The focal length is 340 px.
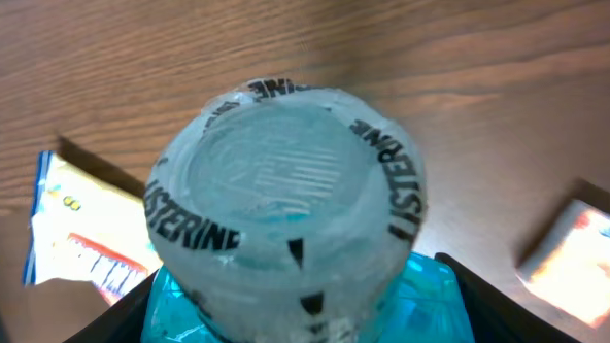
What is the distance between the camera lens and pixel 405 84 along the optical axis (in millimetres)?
261

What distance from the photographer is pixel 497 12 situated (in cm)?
23.8

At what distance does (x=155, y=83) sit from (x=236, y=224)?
284 millimetres

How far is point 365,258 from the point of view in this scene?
0.204ft

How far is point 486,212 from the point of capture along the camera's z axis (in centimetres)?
26.8

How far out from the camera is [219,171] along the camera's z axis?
0.238 feet

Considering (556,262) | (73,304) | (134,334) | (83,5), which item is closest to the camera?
(134,334)

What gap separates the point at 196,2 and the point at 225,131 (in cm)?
25.2

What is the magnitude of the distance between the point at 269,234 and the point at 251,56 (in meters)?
0.246

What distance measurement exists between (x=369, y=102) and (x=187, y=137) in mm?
210

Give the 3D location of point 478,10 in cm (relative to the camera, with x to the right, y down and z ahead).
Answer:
(12.4, -11.5, 24.0)

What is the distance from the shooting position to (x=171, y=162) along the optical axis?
77mm

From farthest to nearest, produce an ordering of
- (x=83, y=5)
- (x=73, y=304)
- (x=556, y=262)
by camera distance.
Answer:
(x=73, y=304)
(x=83, y=5)
(x=556, y=262)

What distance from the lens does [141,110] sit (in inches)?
12.26

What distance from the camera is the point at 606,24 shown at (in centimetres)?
22.7

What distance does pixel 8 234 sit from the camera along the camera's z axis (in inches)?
14.86

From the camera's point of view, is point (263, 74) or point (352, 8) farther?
point (263, 74)

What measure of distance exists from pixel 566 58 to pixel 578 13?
0.094 feet

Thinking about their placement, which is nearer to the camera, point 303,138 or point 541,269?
point 303,138

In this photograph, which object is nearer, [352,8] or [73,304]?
[352,8]

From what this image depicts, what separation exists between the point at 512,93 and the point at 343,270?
24.8cm

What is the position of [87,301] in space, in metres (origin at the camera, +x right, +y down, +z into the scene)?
(-0.251, 0.149, 0.376)

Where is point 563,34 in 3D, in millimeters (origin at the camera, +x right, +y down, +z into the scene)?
(178, -95, 233)
